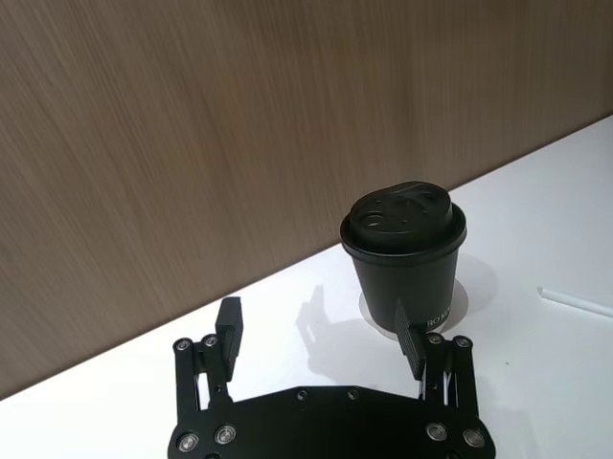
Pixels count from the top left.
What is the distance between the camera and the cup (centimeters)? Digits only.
24.4

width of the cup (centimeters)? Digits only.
8.0

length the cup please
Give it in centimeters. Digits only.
11.3

